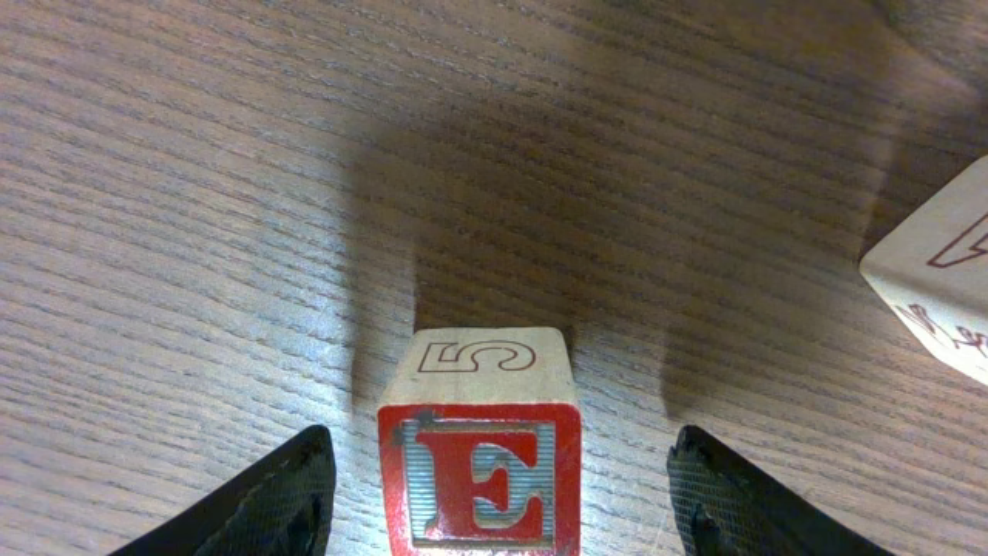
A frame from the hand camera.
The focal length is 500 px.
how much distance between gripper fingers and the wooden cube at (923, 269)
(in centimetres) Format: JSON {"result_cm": 8.0}
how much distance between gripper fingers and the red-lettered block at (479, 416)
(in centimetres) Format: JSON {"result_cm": 2.7}
